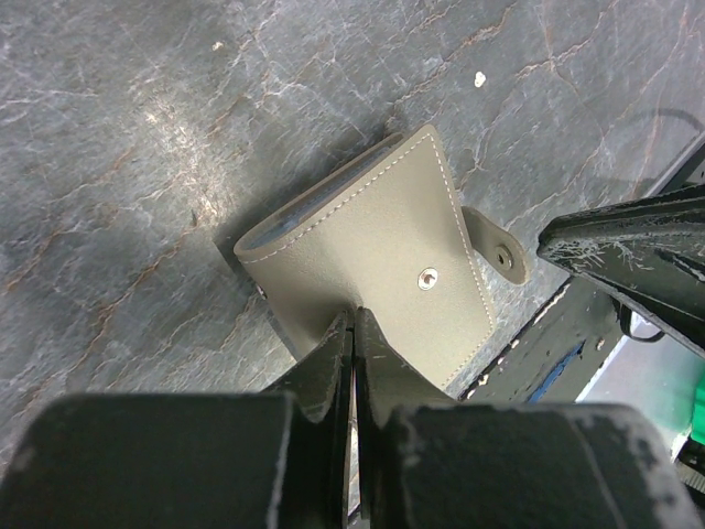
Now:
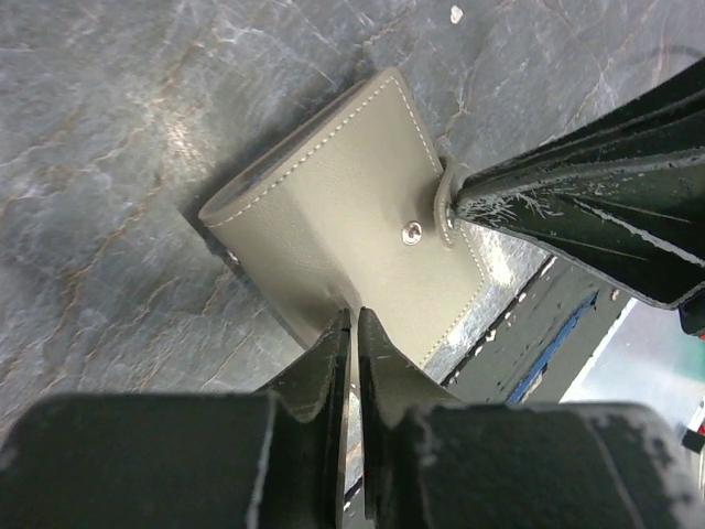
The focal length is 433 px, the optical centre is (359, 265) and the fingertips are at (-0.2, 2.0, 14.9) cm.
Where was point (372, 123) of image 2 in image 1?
[405, 175]
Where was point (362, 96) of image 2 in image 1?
[400, 150]
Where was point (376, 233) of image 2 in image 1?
[396, 277]
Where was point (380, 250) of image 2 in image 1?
[398, 293]
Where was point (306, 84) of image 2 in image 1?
[340, 136]
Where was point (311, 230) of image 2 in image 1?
[338, 273]
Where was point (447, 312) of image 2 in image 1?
[454, 356]
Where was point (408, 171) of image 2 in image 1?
[432, 221]
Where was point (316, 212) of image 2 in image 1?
[345, 255]
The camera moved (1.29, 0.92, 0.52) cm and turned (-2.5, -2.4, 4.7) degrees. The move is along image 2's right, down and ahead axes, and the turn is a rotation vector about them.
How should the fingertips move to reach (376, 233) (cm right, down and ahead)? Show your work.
In image 1: (396, 277)
Lens distortion: small
Corrected for the turn = (396, 277) rotated by (2.5, 2.4, -4.7) degrees = (414, 254)
Disparity in x = 414 - 376 = 38 px
Pixels from centre = 414 - 359 = 55 px
Depth = (focal length × move right - pixels from centre × move ahead) / disparity = (433 × 1.29 - 55 × 0.52) / 38 = (558.57 - 28.6) / 38 = 529.97 / 38 = 13.9 cm
Right of the camera = (x - centre x) × depth / focal length = (376 - 359) × 13.9 / 433 = 0.5 cm
Down from the camera = (y - centre y) × depth / focal length = (233 - 265) × 13.9 / 433 = -1.0 cm
From the fingertips = (right, down, depth) - fingertips = (0.5, -1.0, 13.9) - (-0.2, 2.0, 14.9) = (0.7, -3.0, -1.0) cm
If I closed now, would that point be between the fingertips? no
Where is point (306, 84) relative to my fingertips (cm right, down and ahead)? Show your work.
In image 1: (340, 136)
Lens distortion: small
Corrected for the turn = (340, 136) rotated by (2.5, 2.4, -4.7) degrees = (347, 117)
Disparity in x = 347 - 306 = 41 px
Pixels from centre = 347 - 359 = -12 px
Depth = (focal length × move right - pixels from centre × move ahead) / disparity = (433 × 1.29 - (-12) × 0.52) / 41 = (558.57 - (-6.24)) / 41 = 564.81 / 41 = 13.8 cm
Right of the camera = (x - centre x) × depth / focal length = (306 - 359) × 13.8 / 433 = -1.7 cm
Down from the camera = (y - centre y) × depth / focal length = (84 - 265) × 13.8 / 433 = -5.8 cm
From the fingertips = (right, down, depth) - fingertips = (-1.7, -5.8, 13.8) - (-0.2, 2.0, 14.9) = (-1.5, -7.8, -1.1) cm
If I closed now, would that point be between the fingertips? no
